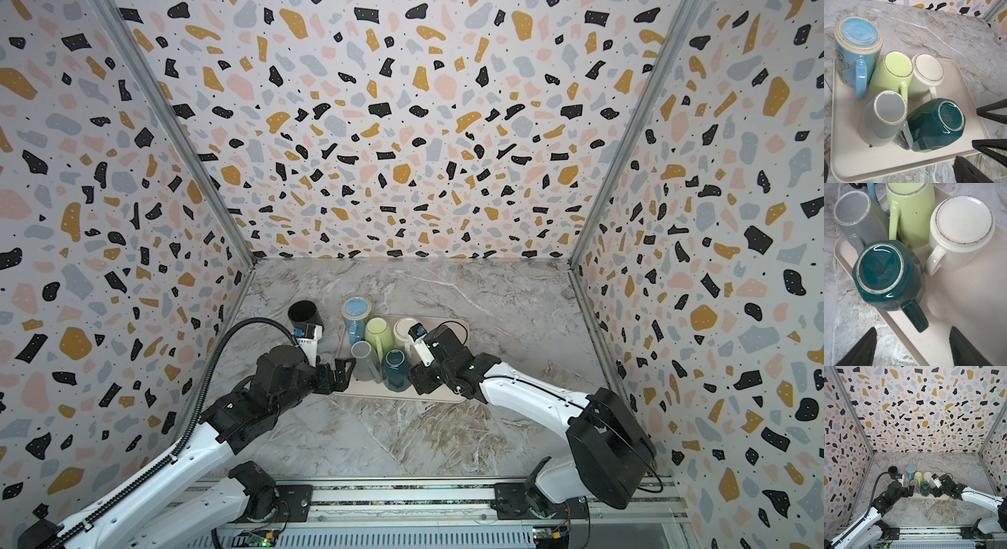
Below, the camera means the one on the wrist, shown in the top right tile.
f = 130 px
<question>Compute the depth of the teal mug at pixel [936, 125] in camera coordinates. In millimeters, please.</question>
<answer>Around 203 mm.</answer>
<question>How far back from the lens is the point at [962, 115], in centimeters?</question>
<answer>Around 22.6 cm.</answer>
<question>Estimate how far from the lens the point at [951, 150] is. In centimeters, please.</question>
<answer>Around 31.9 cm.</answer>
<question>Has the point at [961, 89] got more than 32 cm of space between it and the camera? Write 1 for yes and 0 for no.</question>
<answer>1</answer>
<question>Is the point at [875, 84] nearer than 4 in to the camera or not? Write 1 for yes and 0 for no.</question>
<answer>0</answer>
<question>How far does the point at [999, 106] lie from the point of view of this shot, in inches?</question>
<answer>Around 9.9 in.</answer>
